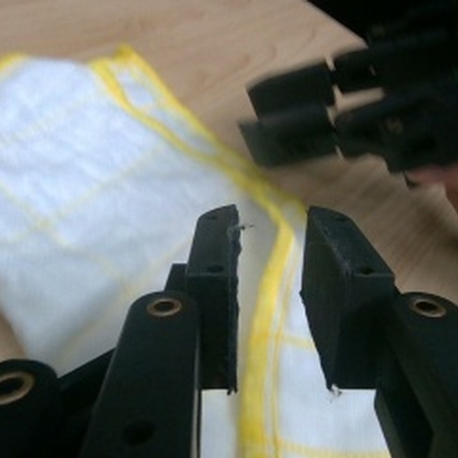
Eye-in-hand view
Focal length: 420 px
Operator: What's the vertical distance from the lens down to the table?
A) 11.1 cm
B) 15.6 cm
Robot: B
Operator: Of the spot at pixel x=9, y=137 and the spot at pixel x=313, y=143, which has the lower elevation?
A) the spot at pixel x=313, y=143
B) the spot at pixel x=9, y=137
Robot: B
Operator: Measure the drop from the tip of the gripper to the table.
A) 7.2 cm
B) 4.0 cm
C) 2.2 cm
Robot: A
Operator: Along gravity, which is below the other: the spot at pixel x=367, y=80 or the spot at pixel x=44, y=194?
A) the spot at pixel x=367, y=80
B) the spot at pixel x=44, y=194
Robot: B
